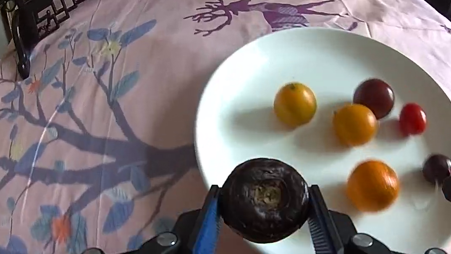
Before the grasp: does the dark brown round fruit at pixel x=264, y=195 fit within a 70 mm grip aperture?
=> Yes
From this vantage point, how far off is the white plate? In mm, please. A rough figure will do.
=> 217 mm
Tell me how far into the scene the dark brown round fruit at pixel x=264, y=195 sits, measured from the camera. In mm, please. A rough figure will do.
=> 109 mm
